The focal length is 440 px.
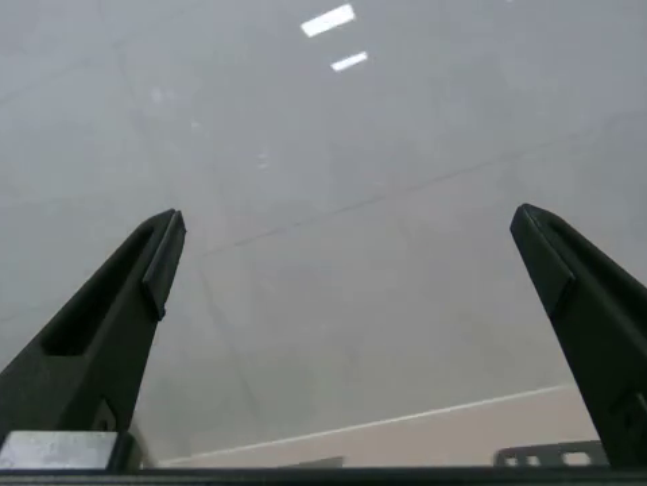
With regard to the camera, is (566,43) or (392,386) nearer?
(566,43)

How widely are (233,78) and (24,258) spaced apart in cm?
40.5

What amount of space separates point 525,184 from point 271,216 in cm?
30.0

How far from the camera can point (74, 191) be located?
0.588 m

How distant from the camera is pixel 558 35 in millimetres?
454

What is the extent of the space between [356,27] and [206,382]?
505 millimetres

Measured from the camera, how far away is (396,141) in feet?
1.668

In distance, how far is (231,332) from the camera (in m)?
0.603

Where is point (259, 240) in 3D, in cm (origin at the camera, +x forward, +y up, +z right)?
(56.5, 0.2, -8.2)

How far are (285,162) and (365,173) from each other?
99 millimetres

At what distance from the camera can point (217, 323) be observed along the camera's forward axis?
60.2 centimetres

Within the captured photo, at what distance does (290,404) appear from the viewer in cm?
62.0

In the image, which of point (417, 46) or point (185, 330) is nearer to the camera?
point (417, 46)

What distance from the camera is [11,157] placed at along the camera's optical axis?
589mm

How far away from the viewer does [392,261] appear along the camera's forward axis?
0.544m

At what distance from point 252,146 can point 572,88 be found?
35.8 cm

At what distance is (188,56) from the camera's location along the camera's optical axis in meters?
0.520

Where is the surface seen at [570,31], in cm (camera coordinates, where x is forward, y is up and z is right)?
(45.1, 21.5, 25.2)

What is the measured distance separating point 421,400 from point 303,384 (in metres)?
0.160

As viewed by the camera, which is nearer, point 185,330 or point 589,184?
point 589,184

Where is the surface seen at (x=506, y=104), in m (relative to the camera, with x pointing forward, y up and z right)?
(0.479, 0.150, 0.198)
